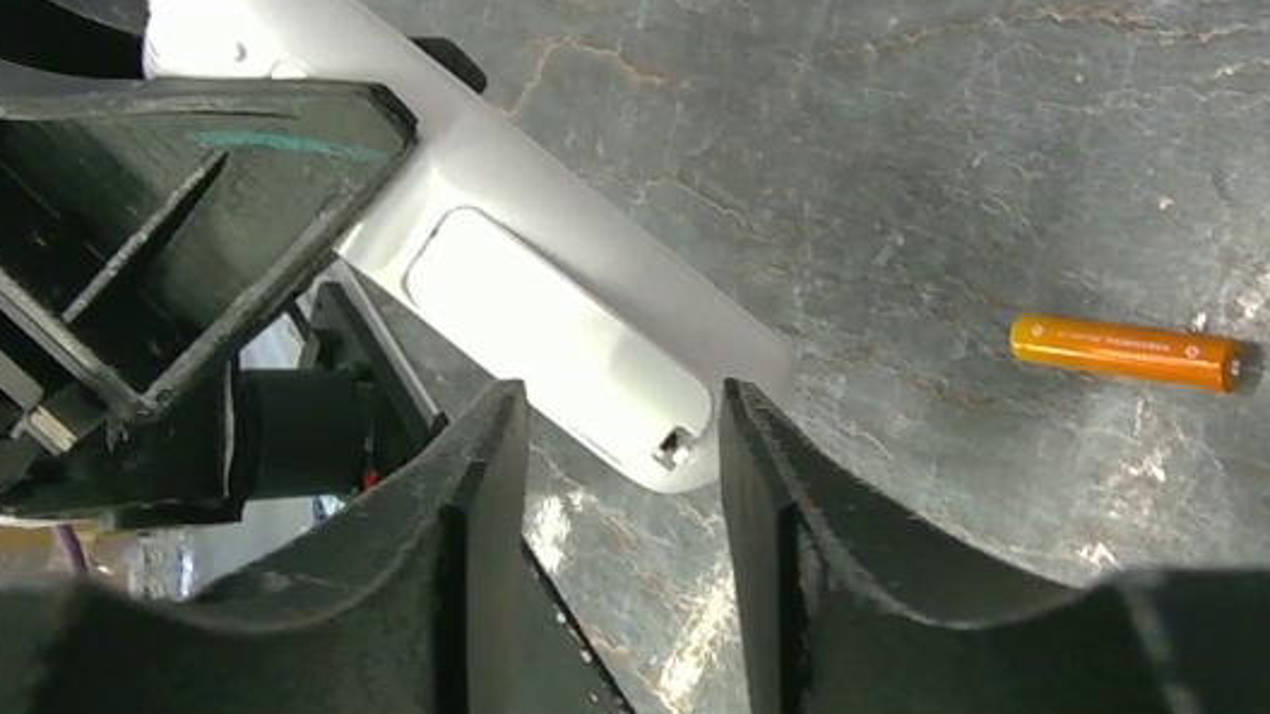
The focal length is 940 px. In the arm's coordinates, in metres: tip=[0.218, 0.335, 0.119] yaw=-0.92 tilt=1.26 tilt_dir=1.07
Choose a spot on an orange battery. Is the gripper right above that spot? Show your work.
Orange battery: at (1170, 357)
Spot straight below the gripper: (990, 408)
Error right in the picture ≈ 0.044 m
Error up in the picture ≈ 0.008 m
Picture right, in the arm's axes = (cos(yaw), sin(yaw)) = (cos(-0.92), sin(-0.92)) = (0.606, -0.796)
Picture up, in the arm's axes = (-sin(yaw), cos(yaw)) = (0.796, 0.606)
Move = error right * picture right + error up * picture up = 0.044 * (0.606, -0.796) + 0.008 * (0.796, 0.606) = (0.033, -0.030) m
Target = tip + move = (0.218, 0.335) + (0.033, -0.030) = (0.251, 0.305) m
Distance to move = sqrt(0.033^2 + (-0.030)^2) = 0.045 m
Lined up (within 0.02 m)? 0.045 >= 0.02, so no
